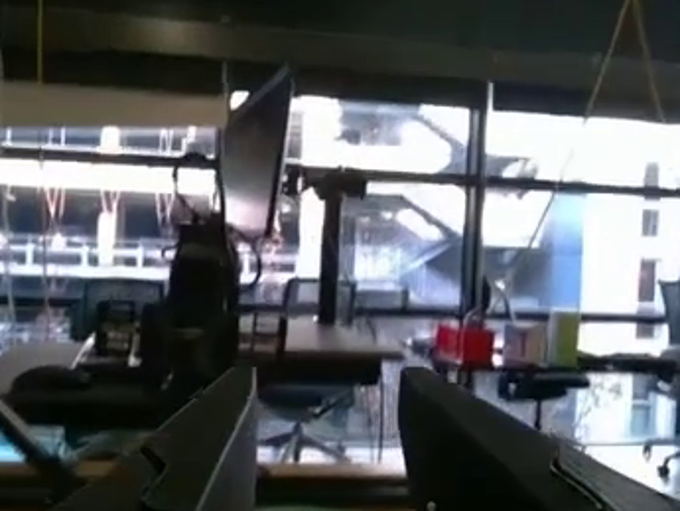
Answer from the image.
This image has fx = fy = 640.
**How far from the camera would you say the spot at (282, 30) is?**
approx. 11.3 ft

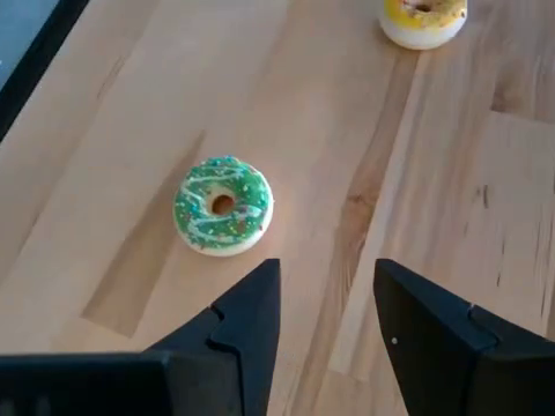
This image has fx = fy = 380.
**How far from the camera would you say the spot at (253, 41) is?**
approx. 0.8 ft

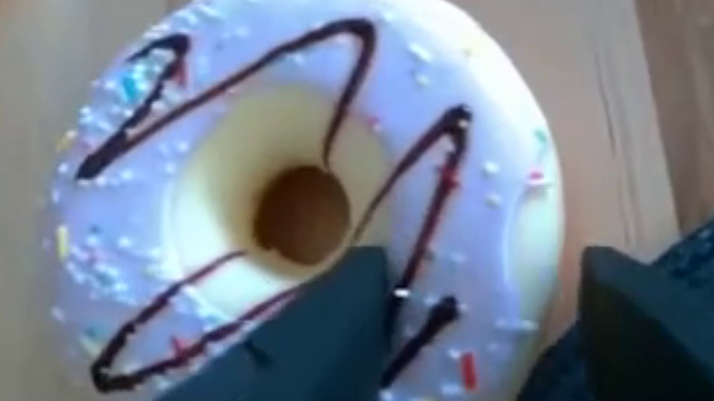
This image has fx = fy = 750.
**How far from the camera would you say the spot at (353, 346) is?**
approx. 0.3 ft

